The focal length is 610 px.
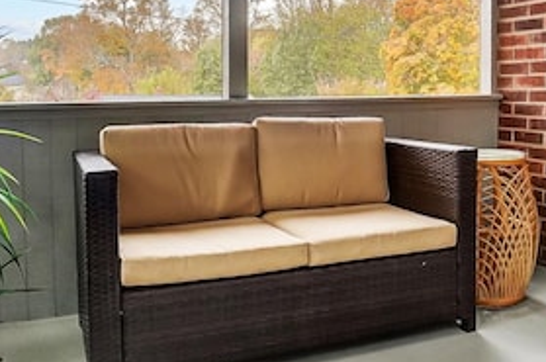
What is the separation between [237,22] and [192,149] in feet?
2.61

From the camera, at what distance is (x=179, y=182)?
8.69 feet

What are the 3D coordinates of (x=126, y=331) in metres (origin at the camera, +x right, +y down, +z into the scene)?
(-0.49, 0.50, 2.14)

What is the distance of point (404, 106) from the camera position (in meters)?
3.47

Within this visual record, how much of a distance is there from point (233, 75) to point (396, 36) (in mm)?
1073

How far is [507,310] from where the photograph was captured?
2893 mm

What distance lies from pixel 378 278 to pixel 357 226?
226 mm

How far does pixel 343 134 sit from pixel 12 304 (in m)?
1.70

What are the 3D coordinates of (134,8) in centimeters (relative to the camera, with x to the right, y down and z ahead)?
(-68, -85, 292)

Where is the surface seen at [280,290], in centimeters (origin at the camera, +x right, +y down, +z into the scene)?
(3, 39, 230)

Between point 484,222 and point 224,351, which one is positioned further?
point 484,222

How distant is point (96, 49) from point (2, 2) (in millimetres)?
448

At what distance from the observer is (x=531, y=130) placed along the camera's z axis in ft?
11.9

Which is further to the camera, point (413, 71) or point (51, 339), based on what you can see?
point (413, 71)

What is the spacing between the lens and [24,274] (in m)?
2.83

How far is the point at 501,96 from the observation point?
12.4 feet

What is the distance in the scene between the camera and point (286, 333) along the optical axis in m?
2.34

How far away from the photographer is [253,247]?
226cm

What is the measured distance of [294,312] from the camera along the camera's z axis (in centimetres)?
234

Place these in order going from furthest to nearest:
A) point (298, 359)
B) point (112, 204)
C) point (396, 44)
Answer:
point (396, 44), point (298, 359), point (112, 204)

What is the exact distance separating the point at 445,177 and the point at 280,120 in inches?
32.0

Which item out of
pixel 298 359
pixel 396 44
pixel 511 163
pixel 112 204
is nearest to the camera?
pixel 112 204

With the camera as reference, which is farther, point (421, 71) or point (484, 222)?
point (421, 71)
